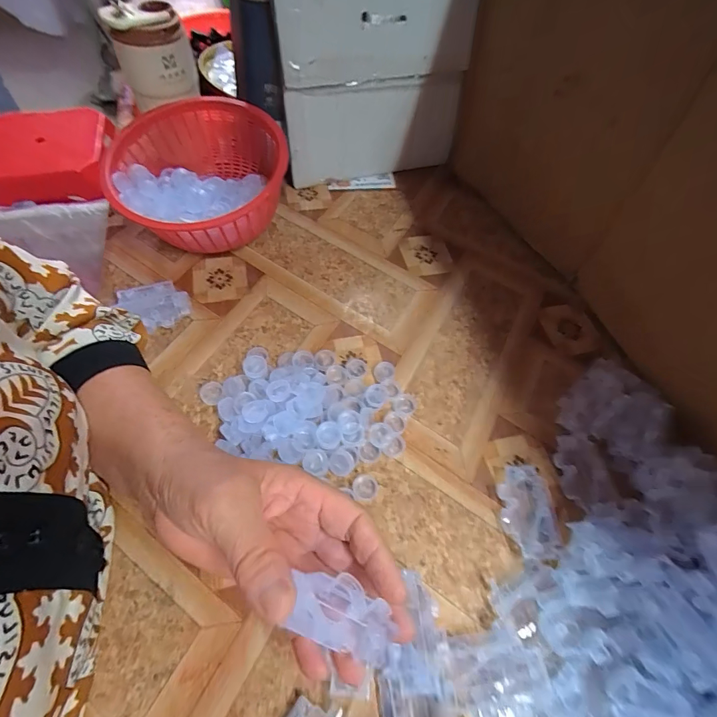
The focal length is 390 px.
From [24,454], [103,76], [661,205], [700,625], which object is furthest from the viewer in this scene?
[103,76]

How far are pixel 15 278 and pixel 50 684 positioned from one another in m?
0.249

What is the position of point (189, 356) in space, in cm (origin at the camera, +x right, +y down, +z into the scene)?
(-16.3, -0.2, 37.8)

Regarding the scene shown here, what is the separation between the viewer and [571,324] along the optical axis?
0.420m

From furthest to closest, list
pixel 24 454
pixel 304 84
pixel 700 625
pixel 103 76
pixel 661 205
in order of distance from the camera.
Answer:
pixel 103 76 > pixel 304 84 > pixel 661 205 > pixel 700 625 > pixel 24 454

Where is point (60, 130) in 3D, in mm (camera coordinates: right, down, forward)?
(-753, -576, 977)

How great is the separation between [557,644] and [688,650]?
0.231 ft

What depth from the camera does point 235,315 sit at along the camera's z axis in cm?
40.3

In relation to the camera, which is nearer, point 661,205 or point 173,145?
point 661,205

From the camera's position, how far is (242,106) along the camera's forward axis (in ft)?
1.393

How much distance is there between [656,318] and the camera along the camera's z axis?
44.6 cm

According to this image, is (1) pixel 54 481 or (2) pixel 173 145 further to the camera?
(2) pixel 173 145

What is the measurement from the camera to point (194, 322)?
0.397m

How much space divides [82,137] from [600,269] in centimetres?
118.8

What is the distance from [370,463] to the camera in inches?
13.04

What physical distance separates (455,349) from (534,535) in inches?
6.93

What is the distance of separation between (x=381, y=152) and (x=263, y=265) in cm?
25.7

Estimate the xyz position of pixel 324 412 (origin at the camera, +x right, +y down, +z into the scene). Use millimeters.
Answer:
(-30, 47, 348)

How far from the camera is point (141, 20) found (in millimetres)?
403

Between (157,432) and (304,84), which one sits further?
(304,84)

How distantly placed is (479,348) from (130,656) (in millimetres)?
368

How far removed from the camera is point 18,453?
0.638 feet

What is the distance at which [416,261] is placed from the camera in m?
0.459
